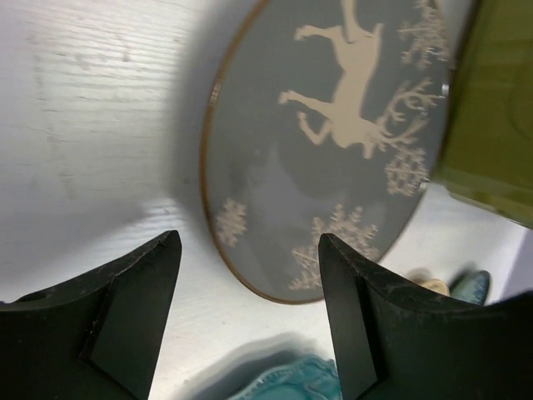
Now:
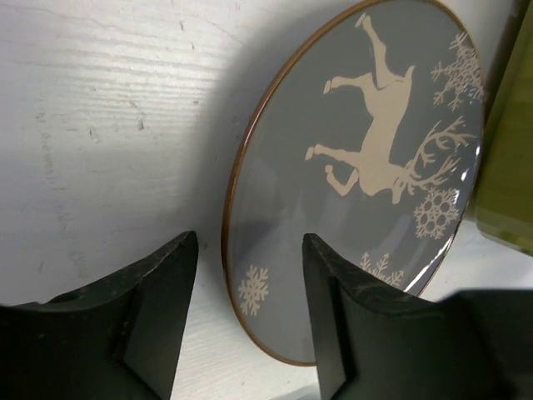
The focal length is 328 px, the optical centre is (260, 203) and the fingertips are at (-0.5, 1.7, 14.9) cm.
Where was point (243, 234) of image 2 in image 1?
[219, 169]
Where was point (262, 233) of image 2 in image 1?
[238, 170]
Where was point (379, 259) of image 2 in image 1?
[351, 211]
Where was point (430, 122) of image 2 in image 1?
[398, 80]
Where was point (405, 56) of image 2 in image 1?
[373, 12]
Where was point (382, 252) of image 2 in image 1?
[355, 204]
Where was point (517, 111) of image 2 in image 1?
[484, 73]
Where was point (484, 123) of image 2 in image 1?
[450, 86]
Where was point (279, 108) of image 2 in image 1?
[252, 49]
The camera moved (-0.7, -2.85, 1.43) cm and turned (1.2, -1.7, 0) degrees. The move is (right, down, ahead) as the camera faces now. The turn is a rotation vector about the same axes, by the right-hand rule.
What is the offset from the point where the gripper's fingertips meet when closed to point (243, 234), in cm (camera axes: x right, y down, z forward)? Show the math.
Match in image 1: (219, 169)
Lens distortion: small
With the camera's turn undone = (219, 169) rotated by (-1.2, 1.7, 0) degrees = (229, 176)
Shift in y = 176 − 234 = -58 px
Pixels from centre = 176 − 203 = -27 px
Depth = (focal length × move down − pixels from centre × move ahead) ÷ shift = (328 × (-2.85) − (-27) × 1.43) ÷ (-58) = (-934.8 − (-38.61)) ÷ (-58) = -896.19 ÷ (-58) = 15.5 cm
Right of the camera = (x − centre x) × depth ÷ focal length = (243 − 260) × 15.5 ÷ 328 = -0.8 cm
Down from the camera = (y − centre y) × depth ÷ focal length = (234 − 203) × 15.5 ÷ 328 = 1.5 cm
Offset = (right, down, depth) − fingertips = (-0.8, 1.5, 15.5) − (-0.5, 1.7, 14.9) = (-0.3, -0.2, 0.6) cm
Between the fingers? yes
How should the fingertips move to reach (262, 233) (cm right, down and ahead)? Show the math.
Match in image 1: (238, 170)
Lens distortion: small
With the camera's turn undone = (238, 170) rotated by (-1.2, 1.7, 0) degrees = (248, 177)
Shift in y = 177 − 233 = -56 px
Pixels from centre = 177 − 203 = -26 px
Depth = (focal length × move down − pixels from centre × move ahead) ÷ shift = (328 × (-2.85) − (-26) × 1.43) ÷ (-56) = (-934.8 − (-37.18)) ÷ (-56) = -897.62 ÷ (-56) = 16.0 cm
Right of the camera = (x − centre x) × depth ÷ focal length = (262 − 260) × 16.0 ÷ 328 = 0.1 cm
Down from the camera = (y − centre y) × depth ÷ focal length = (233 − 203) × 16.0 ÷ 328 = 1.5 cm
Offset = (right, down, depth) − fingertips = (0.1, 1.5, 16.0) − (-0.5, 1.7, 14.9) = (0.6, -0.2, 1.1) cm
Between the fingers? maybe
